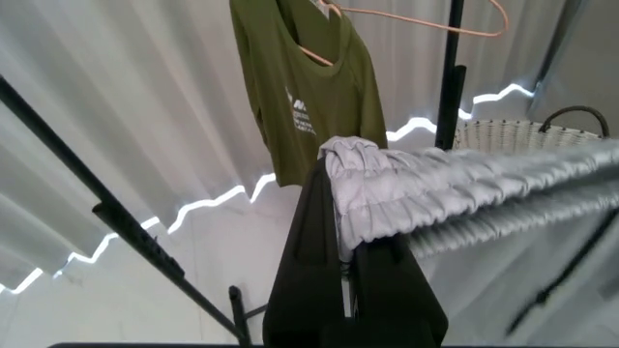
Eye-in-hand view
Prompt: Estimate the real-world distance between the surface at (97, 235) and the surface at (58, 227).
Response: 0.16 m

Prompt: the depth at the surface at (567, 58)?
Response: 1.33 m

Prompt: Check whether the distance from the camera to the surface at (58, 227) exceeds 0.84 m.
Response: yes

Prompt: Distance of the surface at (97, 235) from the lens?
Response: 1.43 m

Prompt: distance from the surface at (567, 58) to the surface at (158, 92)?
Response: 1.66 m

Prompt: What's the range from the camera to the surface at (183, 300)?
Response: 1.21 m

Prompt: Determine whether the surface at (580, 14) or the surface at (486, 143) is closer to the camera.
Response: the surface at (486, 143)

